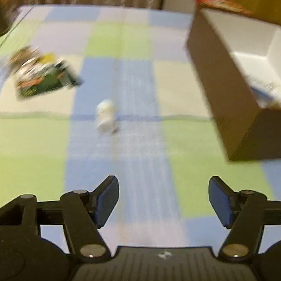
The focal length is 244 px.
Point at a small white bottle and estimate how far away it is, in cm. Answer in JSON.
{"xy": [106, 116], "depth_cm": 33.7}
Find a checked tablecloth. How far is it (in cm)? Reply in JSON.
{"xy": [137, 168], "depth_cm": 31.5}
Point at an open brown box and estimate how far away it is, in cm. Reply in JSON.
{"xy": [238, 113], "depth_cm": 31.9}
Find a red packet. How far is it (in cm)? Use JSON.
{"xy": [219, 0], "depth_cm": 61.3}
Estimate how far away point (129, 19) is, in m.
0.613
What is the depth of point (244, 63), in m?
0.565
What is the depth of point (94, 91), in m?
0.399
